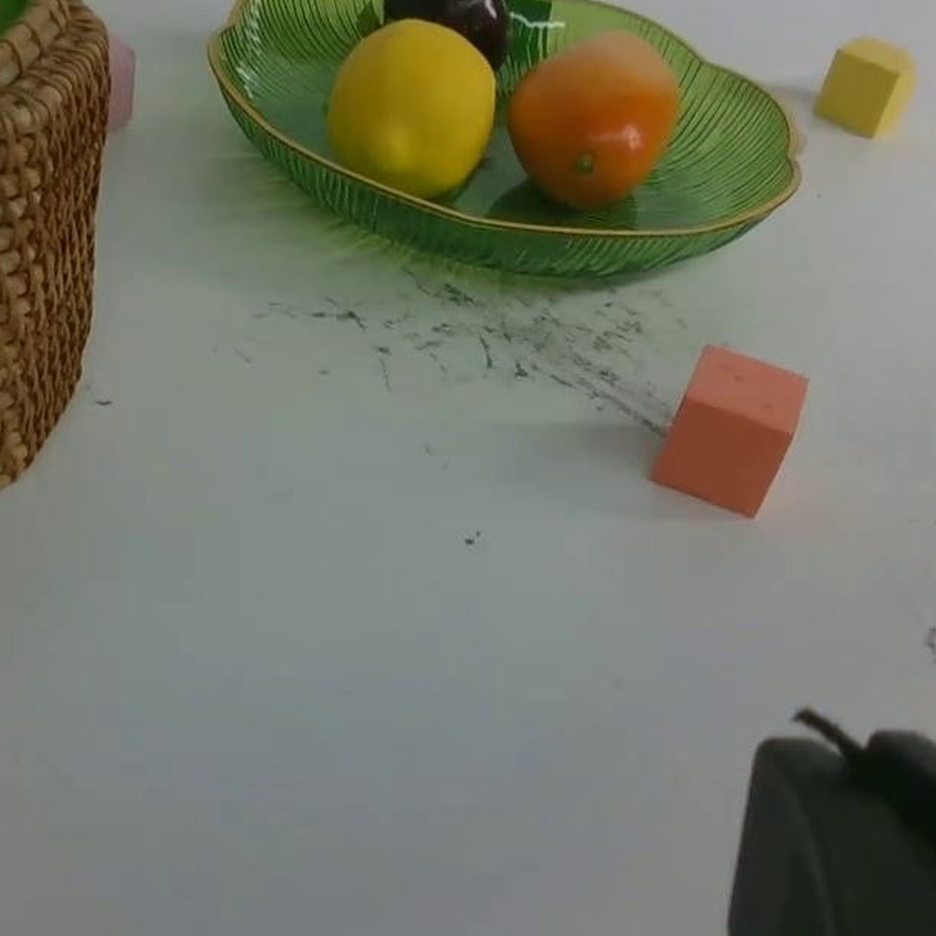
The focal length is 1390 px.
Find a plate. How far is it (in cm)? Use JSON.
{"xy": [720, 182], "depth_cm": 56.9}
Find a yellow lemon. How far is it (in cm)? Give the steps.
Position in the image: (412, 97)
Edges: (387, 185), (440, 24)
Size in the image = sqrt((440 - 387)^2 + (185 - 24)^2) = 169 px
True size: about 6.6 cm
Distance = focal length * true size / size in the image = 1390 * 6.6 / 169 = 54.3 cm
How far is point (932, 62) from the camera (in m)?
0.794
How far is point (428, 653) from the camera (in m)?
0.376
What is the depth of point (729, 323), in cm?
52.3
